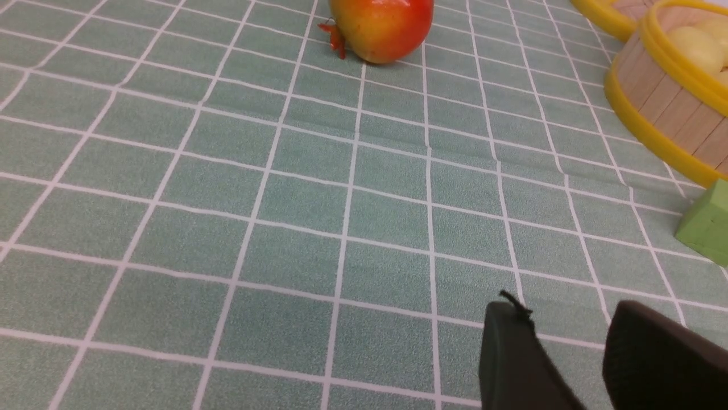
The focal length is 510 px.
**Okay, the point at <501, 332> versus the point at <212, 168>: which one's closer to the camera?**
point at <501, 332>

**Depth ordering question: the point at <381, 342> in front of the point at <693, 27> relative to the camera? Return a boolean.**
True

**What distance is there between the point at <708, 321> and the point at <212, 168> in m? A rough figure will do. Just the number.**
0.29

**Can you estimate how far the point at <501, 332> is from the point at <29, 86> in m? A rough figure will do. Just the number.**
0.30

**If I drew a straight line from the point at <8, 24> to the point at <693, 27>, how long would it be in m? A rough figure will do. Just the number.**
0.52

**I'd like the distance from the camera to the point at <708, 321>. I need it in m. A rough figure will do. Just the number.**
0.29

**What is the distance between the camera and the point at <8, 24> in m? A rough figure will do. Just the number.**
0.32

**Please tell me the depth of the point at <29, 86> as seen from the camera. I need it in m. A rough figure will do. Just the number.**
0.29

